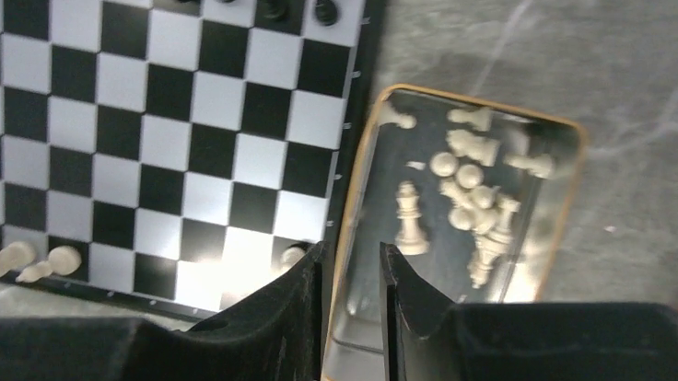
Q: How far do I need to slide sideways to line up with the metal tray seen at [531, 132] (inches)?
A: Estimate: 4.3 inches right.
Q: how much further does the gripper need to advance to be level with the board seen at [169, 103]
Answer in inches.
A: 5.1 inches more.
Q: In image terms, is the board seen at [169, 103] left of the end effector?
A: Yes.
